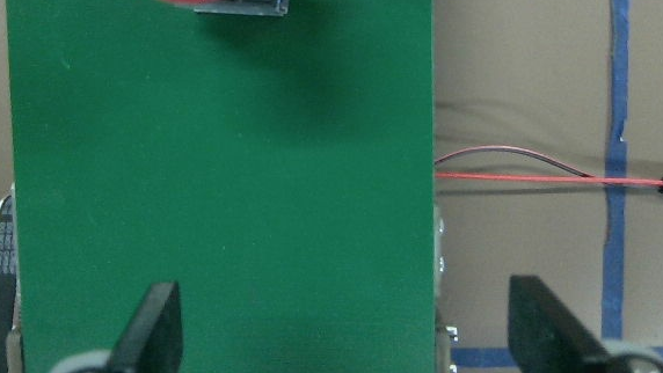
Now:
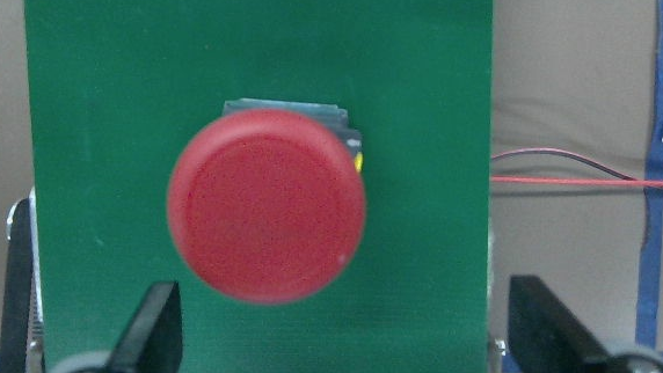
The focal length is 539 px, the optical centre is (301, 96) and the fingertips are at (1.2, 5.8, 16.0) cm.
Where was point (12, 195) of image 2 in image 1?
[2, 192]
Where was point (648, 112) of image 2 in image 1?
[606, 113]
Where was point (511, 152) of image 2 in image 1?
[470, 149]
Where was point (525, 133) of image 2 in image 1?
[484, 132]
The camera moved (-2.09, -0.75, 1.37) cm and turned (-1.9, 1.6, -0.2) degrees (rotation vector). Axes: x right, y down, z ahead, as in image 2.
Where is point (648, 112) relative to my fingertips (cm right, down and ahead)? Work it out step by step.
In image 1: (606, 113)
Lens distortion: small
Without the rotation = (606, 113) rotated by (1.9, -1.6, 0.2) degrees = (586, 96)
Shift in x = 586 - 648 = -62 px
Pixels from centre = 586 - 301 = 285 px
Depth = (focal length * move right - pixels from centre * move ahead) / shift = (539 * (-2.09) - 285 * 1.37) / (-62) = (-1126.51 - 390.45) / (-62) = -1516.96 / (-62) = 24.5 cm
Right of the camera = (x - centre x) * depth / focal length = (648 - 301) * 24.5 / 539 = 15.8 cm
Down from the camera = (y - centre y) * depth / focal length = (112 - 96) * 24.5 / 539 = 0.7 cm
From the fingertips = (right, down, depth) - fingertips = (15.8, 0.7, 24.5) - (1.2, 5.8, 16.0) = (14.6, -5.1, 8.5) cm
Would closing now pinch that exact spot? no
